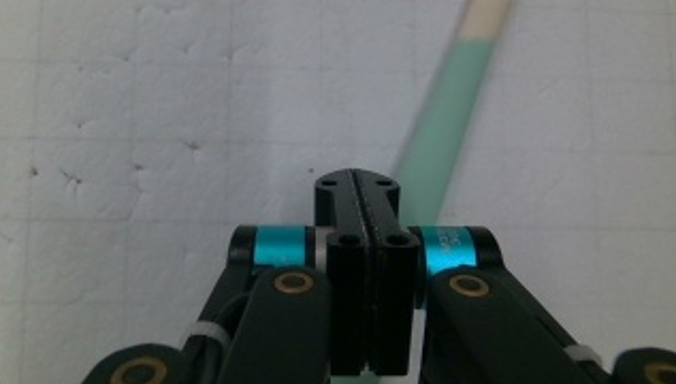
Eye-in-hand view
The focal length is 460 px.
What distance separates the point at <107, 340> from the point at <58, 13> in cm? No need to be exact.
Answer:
8
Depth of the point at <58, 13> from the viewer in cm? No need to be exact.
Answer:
11
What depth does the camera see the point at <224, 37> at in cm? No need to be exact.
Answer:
12
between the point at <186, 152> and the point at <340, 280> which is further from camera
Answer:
point at <186, 152>
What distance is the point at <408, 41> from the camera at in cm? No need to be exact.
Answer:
12
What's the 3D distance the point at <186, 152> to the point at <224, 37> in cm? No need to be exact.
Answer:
3
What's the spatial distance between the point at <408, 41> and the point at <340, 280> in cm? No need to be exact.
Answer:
7
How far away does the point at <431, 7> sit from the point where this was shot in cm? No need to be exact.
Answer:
12
